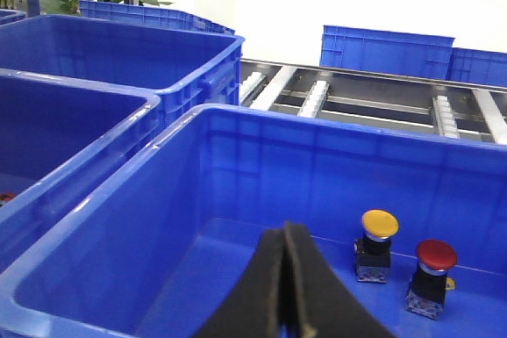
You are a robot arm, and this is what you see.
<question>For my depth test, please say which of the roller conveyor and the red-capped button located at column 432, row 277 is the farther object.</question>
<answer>The roller conveyor</answer>
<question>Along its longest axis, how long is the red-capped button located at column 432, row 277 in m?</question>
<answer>Around 0.076 meters</answer>
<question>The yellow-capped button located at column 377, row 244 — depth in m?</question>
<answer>Around 0.428 meters</answer>
